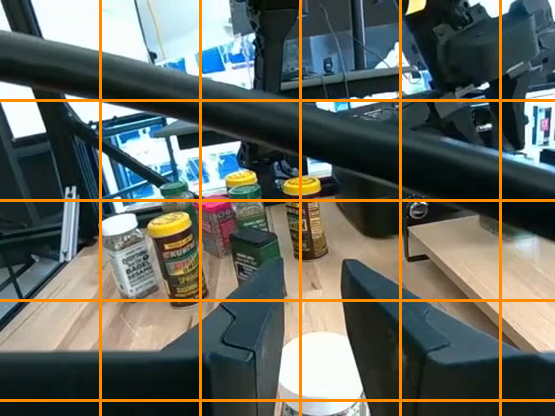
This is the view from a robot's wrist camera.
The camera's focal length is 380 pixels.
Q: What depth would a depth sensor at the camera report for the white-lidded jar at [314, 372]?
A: ~17.8 centimeters.
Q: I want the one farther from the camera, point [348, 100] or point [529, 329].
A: Point [348, 100].
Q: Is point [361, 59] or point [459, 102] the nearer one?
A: Point [459, 102].
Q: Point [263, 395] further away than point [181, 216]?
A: Nope.
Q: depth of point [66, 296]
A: ~53.3 centimeters.
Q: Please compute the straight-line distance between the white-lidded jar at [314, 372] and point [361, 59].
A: ~132.3 centimeters.
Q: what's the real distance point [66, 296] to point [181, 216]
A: ~24.1 centimeters.
